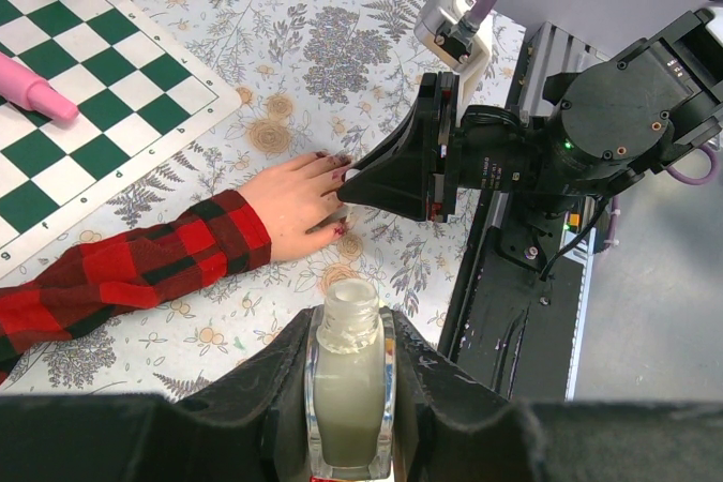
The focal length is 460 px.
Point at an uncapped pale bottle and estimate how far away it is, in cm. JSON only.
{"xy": [349, 412], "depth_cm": 10.2}
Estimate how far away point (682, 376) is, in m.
0.507
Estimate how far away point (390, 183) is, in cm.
37.4
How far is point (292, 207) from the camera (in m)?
0.408
